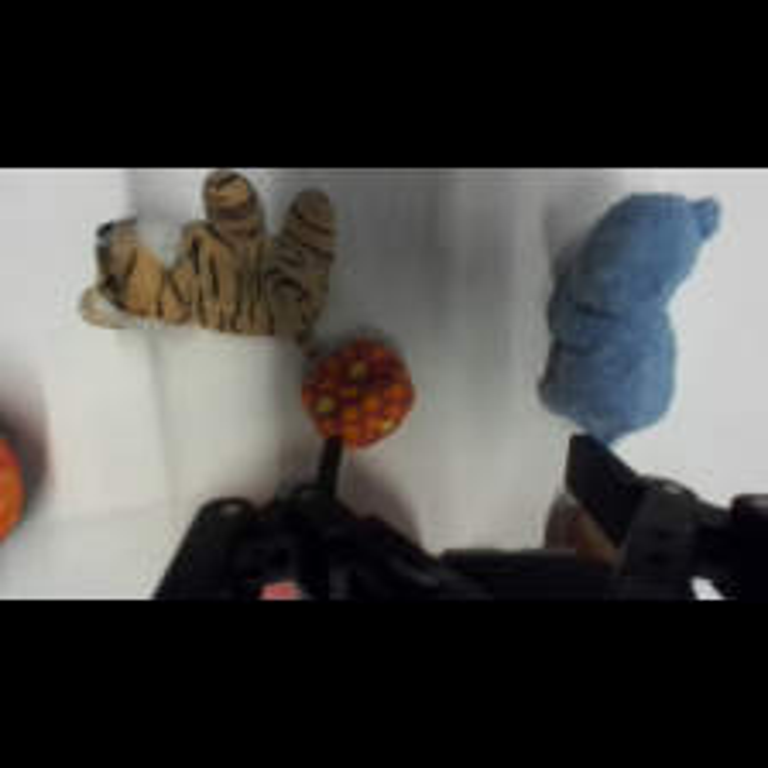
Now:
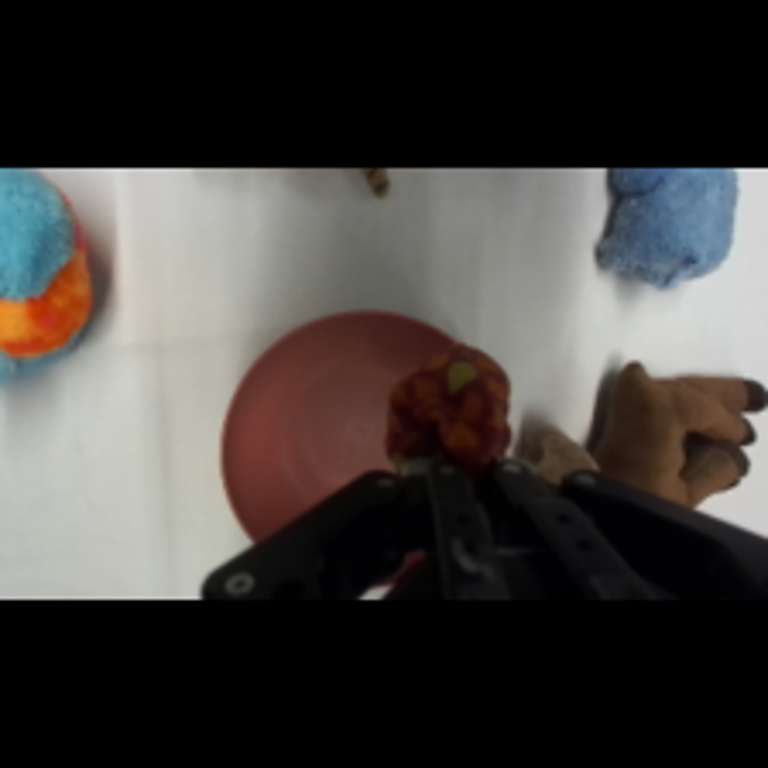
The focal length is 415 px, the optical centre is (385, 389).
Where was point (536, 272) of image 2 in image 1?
[478, 416]
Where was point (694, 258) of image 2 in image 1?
[630, 425]
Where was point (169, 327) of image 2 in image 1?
[108, 498]
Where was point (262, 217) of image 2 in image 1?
[192, 387]
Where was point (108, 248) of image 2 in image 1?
[38, 427]
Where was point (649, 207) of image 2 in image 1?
[584, 370]
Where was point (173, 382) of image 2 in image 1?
[116, 548]
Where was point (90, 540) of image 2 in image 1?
out of view
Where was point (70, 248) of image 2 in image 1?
out of view
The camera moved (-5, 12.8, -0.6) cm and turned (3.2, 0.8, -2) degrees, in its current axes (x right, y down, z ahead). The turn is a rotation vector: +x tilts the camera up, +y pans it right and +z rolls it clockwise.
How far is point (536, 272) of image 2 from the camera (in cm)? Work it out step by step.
In image 1: (478, 416)
Lens distortion: small
Corrected for the turn = (478, 416) rotated by (-3.2, -0.8, 2) degrees = (471, 442)
Parallax in y = 442 - 272 = 170 px
Pixels from centre = 442 - 389 = 53 px
Depth = (focal length · move down - pixels from centre · move ahead) / parallax = (415 · 12.8 - 53 · (-0.6)) / 170 = (5312 - (-31.8)) / 170 = 5343.8 / 170 = 31.4 cm
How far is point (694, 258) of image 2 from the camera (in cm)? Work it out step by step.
In image 1: (630, 425)
Lens distortion: small
Corrected for the turn = (630, 425) rotated by (-3.2, -0.8, 2) degrees = (622, 457)
Parallax in y = 457 - 258 = 199 px
Pixels from centre = 457 - 389 = 68 px
Depth = (focal length · move down - pixels from centre · move ahead) / parallax = (415 · 12.8 - 68 · (-0.6)) / 199 = (5312 - (-40.8)) / 199 = 5352.8 / 199 = 26.9 cm
